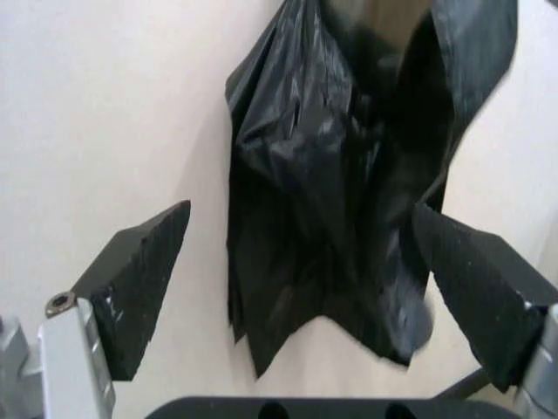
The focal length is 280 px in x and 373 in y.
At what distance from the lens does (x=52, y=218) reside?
0.335 metres

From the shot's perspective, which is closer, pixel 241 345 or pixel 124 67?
pixel 124 67

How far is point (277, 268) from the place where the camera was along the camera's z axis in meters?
0.420

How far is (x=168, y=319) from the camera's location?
0.419 metres

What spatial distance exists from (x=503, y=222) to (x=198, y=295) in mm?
767

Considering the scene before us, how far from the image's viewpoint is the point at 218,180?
1.341 ft

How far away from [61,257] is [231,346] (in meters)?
0.263

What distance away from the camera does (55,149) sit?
0.322 meters

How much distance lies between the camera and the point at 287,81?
34.7 cm

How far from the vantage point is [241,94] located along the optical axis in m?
0.340

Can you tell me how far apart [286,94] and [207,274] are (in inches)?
9.09

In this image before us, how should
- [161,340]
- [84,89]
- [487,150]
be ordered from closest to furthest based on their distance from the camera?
[84,89], [161,340], [487,150]

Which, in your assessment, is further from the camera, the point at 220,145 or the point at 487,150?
the point at 487,150

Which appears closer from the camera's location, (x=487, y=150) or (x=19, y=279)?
(x=19, y=279)

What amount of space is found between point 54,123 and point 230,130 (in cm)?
20.6

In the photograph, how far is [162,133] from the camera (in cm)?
36.5

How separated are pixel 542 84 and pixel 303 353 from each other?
731 millimetres

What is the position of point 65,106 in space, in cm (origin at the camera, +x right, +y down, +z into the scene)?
(-24.0, -9.0, 31.7)

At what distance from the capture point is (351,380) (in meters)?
0.607

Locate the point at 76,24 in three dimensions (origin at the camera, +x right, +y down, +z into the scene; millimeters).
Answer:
(-220, -154, 306)

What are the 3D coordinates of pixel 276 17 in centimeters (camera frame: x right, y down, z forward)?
(0.0, -18.6, 36.0)

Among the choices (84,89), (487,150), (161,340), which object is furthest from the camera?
(487,150)

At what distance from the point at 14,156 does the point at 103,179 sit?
3.37 inches
